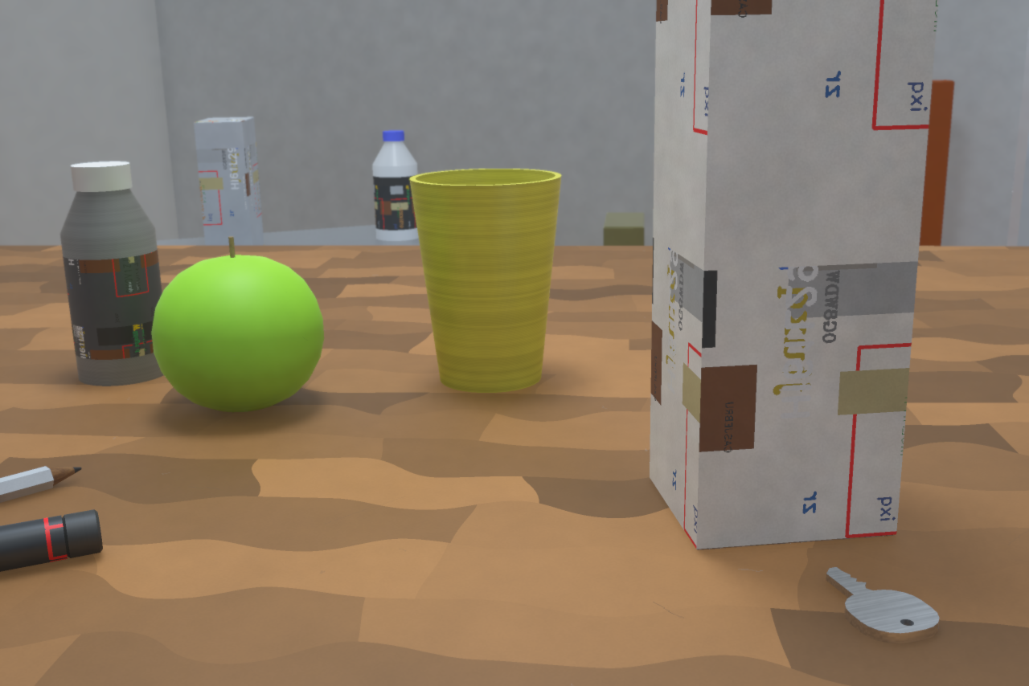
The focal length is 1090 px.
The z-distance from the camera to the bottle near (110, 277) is 0.58 m.
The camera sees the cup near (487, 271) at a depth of 0.54 m.
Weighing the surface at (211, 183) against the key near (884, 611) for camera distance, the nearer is the key near (884, 611).
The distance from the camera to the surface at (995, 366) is 0.60 m.
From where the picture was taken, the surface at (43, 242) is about 3.92 m away.
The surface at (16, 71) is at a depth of 3.75 m.
